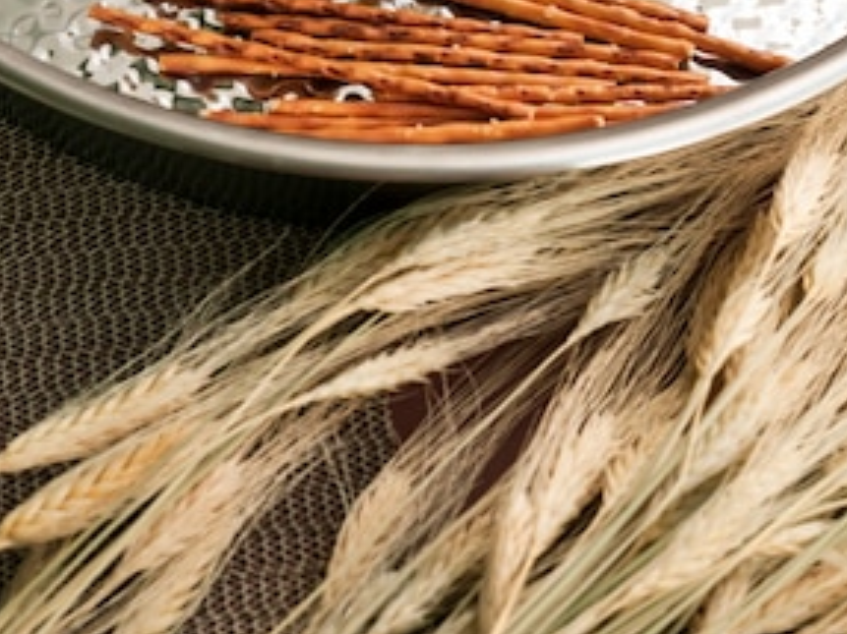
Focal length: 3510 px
What's the depth of the bundle of pretzel sticks at 429,48 in this frame? I need it in centimetres. Tell me briefly. -> 82.0 cm.
What's the depth of pixel 520,66 in this frame? I need it in centimetres. Tell me briefly. -> 81.7 cm.
What's the depth of pixel 641,352 in this frame? I need it in centimetres. Tell me briefly. -> 77.8 cm.
What's the depth of the pretzel stick at 479,54 in this frame? I need it in centimetres. Tell me briefly. -> 81.8 cm.
What's the depth of pixel 677,84 in this frame? I need it in centimetres. Tell me briefly. -> 81.5 cm.
